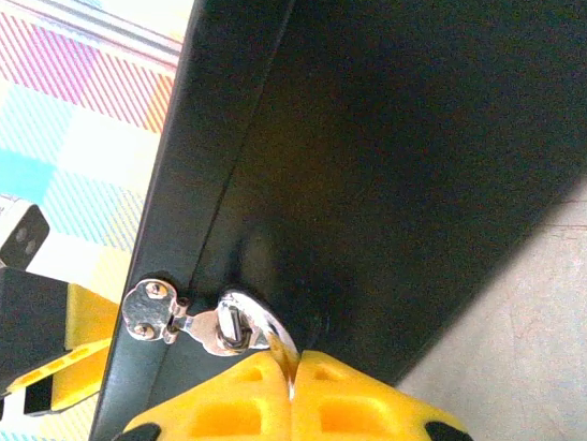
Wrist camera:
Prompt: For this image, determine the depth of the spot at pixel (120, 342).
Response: 11.6 cm

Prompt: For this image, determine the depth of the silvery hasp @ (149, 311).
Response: 10.6 cm

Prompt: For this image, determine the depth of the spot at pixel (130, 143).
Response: 59.1 cm

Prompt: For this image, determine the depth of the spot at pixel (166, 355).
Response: 11.8 cm

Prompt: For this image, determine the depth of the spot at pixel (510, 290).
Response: 10.7 cm

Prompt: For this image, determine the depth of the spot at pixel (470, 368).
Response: 11.1 cm

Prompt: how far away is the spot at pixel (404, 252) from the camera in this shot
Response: 10.3 cm

